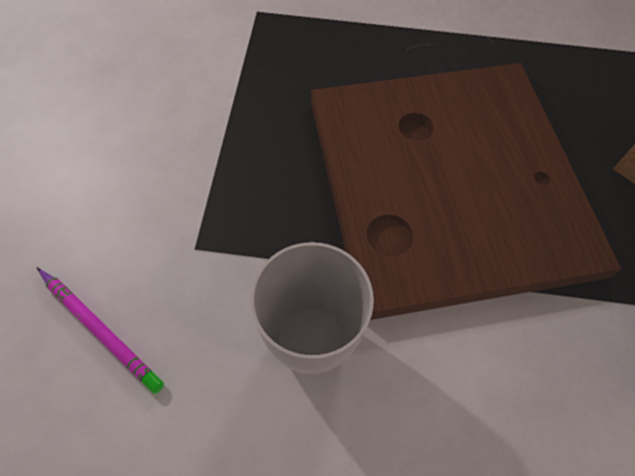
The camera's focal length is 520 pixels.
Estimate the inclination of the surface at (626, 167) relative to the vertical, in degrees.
0
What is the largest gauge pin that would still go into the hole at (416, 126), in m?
0.024
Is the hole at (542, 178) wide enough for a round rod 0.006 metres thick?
yes
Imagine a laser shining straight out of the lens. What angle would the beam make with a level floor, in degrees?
63
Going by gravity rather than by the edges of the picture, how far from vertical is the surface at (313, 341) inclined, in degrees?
90
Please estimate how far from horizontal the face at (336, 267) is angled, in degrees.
87
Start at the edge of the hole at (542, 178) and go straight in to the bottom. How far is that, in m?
0.004
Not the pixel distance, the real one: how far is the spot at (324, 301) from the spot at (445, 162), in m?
0.126
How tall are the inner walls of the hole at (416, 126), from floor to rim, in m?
0.009
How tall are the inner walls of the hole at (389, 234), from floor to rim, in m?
0.006
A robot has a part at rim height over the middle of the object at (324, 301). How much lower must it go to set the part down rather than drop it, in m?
0.068
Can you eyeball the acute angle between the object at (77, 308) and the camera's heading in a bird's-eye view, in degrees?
52
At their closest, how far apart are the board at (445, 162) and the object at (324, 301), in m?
0.010
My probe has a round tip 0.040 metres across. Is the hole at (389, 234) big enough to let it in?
no
